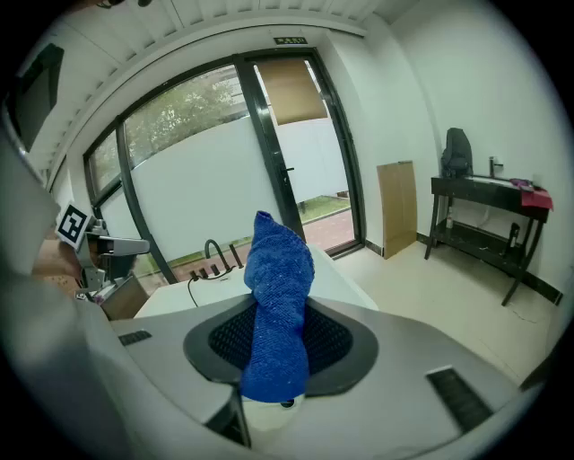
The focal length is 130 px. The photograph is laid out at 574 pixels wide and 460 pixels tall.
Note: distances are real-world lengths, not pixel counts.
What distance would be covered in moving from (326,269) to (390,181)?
1102 millimetres

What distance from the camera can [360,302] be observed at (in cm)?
45.9

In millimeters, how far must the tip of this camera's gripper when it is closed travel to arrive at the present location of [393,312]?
1178

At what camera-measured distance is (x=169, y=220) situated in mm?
1222

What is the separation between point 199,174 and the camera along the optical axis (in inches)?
45.59

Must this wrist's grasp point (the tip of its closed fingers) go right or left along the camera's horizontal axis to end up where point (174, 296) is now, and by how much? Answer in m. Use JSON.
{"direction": "left", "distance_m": 0.881}

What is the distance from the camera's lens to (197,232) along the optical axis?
1.317 metres

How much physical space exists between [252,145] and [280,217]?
782 millimetres

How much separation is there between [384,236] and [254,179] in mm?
1462

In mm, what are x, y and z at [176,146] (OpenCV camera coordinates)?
(-1093, -839, 1023)

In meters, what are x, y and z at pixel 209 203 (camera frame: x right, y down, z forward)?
(-0.758, -0.267, 1.257)

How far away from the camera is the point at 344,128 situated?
1150 millimetres

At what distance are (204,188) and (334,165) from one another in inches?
53.06

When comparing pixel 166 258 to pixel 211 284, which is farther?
pixel 166 258

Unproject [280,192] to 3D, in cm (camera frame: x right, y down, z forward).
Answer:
(-3.9, -36.4, 129.8)

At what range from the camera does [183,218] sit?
1.249 m

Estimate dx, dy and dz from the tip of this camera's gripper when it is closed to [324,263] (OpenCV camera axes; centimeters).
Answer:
(25.5, 15.7, 69.9)

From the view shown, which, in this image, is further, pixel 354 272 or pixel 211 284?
pixel 354 272

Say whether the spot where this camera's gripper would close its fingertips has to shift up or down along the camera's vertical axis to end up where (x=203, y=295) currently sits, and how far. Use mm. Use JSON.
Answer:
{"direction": "down", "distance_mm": 423}

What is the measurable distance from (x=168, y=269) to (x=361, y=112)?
107.03 inches

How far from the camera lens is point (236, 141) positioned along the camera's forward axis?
1.125 metres

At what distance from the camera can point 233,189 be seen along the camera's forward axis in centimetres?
125.8

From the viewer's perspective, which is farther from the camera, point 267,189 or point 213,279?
point 267,189

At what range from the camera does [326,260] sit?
786mm

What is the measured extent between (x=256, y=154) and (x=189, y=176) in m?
0.703
